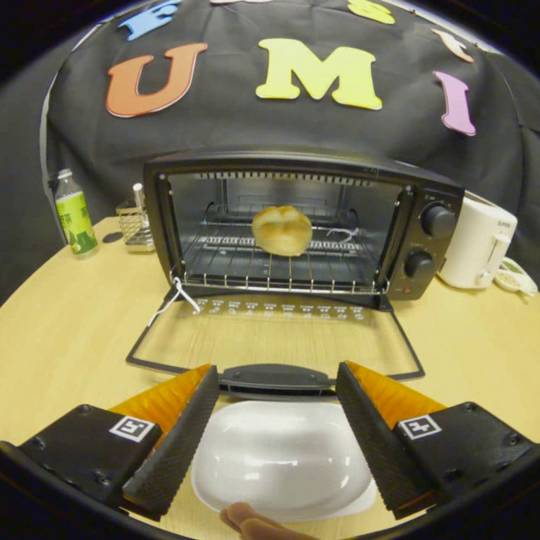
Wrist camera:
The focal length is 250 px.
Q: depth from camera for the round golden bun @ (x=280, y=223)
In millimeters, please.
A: 256mm
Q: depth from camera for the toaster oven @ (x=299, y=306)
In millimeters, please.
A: 301mm
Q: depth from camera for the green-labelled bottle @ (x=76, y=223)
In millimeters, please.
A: 346mm
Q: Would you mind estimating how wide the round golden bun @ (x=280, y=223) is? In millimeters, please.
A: 64mm
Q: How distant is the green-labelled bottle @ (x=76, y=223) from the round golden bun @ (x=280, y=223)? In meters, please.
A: 0.402m
